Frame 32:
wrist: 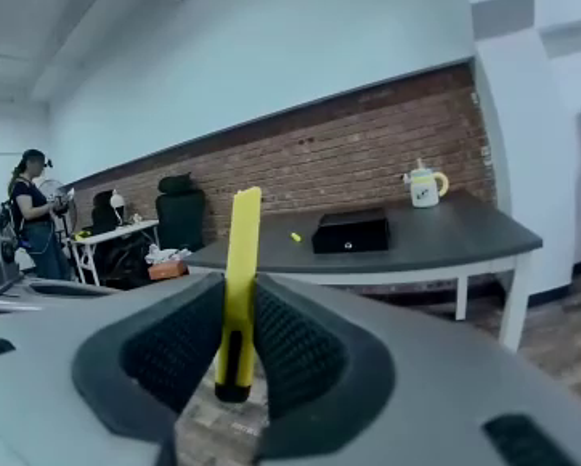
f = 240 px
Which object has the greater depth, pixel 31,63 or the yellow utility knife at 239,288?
pixel 31,63

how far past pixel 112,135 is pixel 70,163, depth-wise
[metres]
0.57

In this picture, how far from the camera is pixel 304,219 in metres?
1.33

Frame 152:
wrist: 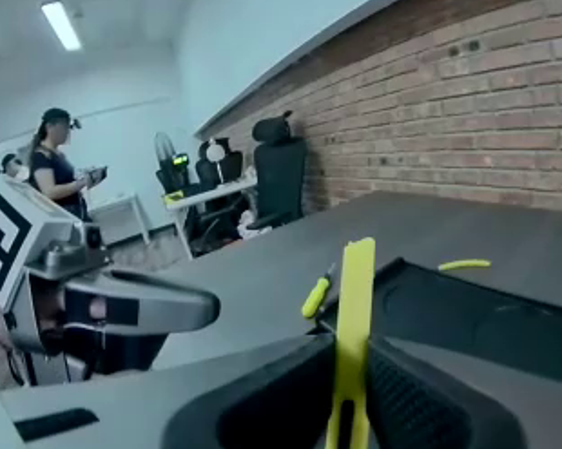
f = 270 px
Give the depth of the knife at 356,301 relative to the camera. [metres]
0.11

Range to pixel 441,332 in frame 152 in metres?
0.20

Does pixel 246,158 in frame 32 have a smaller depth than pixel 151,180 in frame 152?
yes

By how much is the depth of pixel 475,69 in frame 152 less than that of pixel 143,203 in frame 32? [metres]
1.69

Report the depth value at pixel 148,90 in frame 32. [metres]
1.69

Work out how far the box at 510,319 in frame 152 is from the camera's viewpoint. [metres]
0.18

